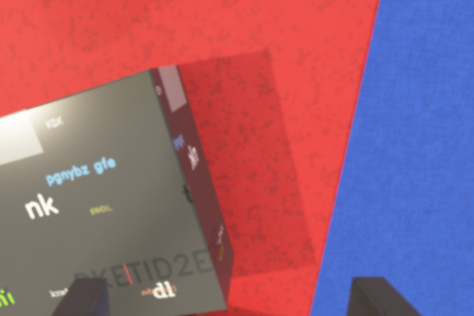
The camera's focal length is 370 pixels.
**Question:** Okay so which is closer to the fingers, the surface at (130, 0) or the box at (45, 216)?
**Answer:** the box at (45, 216)

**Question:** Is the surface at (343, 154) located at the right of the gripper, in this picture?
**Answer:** yes

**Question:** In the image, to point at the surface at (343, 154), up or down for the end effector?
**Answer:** up

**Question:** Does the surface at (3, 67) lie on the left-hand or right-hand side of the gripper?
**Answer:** left

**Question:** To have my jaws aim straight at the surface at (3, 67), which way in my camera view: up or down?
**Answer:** up

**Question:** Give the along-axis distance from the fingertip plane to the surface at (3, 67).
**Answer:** 12.0 cm

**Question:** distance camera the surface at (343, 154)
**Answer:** 18.2 cm

